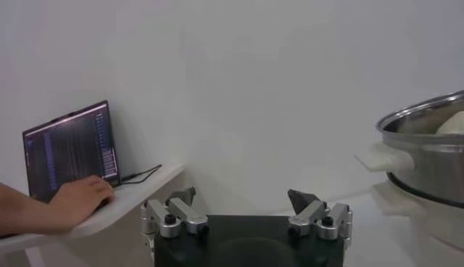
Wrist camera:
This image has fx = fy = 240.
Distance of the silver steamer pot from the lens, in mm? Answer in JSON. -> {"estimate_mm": 255}
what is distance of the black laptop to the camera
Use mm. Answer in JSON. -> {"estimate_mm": 728}
